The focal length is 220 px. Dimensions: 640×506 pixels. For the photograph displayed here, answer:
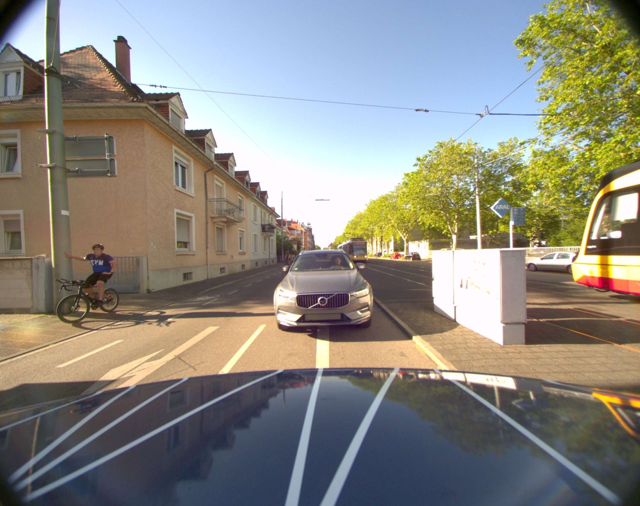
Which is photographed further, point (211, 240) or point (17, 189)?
point (211, 240)

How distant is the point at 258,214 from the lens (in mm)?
25166

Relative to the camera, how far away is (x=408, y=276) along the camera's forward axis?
44.8 ft

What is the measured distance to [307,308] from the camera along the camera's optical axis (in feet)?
12.2

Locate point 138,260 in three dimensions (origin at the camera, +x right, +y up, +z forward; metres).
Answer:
(-7.32, -0.20, 8.98)

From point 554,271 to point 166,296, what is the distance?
79.2 feet

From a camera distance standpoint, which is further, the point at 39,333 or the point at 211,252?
the point at 211,252

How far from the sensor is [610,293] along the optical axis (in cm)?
549

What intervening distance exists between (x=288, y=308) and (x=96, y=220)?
10.5 m

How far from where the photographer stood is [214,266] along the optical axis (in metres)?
14.8

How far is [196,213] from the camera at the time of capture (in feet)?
42.5

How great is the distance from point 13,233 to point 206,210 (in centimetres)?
755

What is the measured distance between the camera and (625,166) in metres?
12.2

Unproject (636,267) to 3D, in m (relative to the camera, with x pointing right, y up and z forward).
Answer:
(6.98, -0.27, 4.97)

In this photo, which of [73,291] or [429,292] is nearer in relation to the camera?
[73,291]

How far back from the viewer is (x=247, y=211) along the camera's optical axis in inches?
854

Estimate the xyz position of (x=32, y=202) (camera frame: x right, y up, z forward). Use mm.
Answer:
(-11805, 2155, 9202)

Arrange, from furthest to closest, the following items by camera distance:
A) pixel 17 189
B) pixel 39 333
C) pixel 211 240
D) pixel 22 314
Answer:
pixel 211 240
pixel 17 189
pixel 22 314
pixel 39 333

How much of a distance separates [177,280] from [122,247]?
2643mm

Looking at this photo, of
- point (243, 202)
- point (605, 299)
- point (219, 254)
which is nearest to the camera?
point (605, 299)

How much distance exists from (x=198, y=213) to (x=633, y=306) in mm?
17206

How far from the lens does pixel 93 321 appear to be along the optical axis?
19.4ft

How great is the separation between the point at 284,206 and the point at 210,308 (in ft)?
105
